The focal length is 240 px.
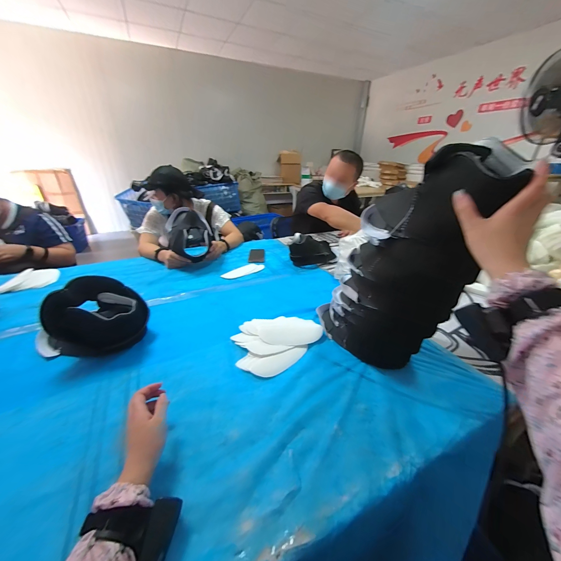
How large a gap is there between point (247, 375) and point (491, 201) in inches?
21.19

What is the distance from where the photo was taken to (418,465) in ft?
1.312

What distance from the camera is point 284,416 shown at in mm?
468

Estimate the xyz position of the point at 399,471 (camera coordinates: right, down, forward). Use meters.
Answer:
(0.190, 0.305, 0.388)

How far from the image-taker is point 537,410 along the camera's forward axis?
0.249 metres

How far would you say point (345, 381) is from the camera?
0.540 m

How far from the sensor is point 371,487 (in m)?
0.371

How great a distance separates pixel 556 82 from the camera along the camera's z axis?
1182mm

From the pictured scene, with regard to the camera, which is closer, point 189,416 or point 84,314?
point 189,416

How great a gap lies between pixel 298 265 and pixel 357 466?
0.800 m

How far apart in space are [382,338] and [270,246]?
0.840m

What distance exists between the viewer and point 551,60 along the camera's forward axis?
1.205 metres

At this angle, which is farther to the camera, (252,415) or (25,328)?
(25,328)

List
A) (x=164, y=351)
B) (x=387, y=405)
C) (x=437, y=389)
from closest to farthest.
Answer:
(x=387, y=405) < (x=437, y=389) < (x=164, y=351)

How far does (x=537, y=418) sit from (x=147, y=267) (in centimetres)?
126.5

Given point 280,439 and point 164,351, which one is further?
point 164,351

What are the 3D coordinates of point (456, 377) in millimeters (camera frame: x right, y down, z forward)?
(420, 232, 580)

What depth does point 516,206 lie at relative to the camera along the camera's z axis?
0.312 metres

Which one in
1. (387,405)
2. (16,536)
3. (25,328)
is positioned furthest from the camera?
(25,328)

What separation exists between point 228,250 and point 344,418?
0.981m

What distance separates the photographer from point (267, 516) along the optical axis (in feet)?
1.103

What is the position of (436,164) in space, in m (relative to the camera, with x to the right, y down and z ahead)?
(0.253, -0.187, 0.393)

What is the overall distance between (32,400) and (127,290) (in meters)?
0.292
